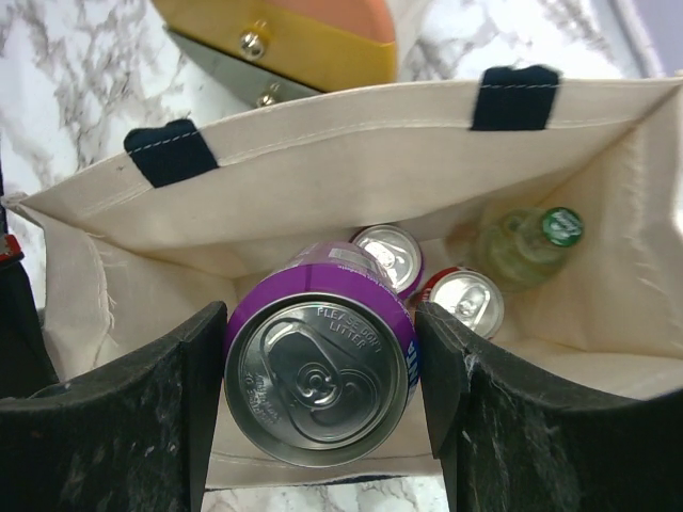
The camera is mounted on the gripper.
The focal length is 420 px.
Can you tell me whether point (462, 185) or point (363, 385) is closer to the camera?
point (363, 385)

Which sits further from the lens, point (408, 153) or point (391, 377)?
point (408, 153)

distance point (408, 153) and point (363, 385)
16.5 cm

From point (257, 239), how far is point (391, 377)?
24.6 cm

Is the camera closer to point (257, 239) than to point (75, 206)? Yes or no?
no

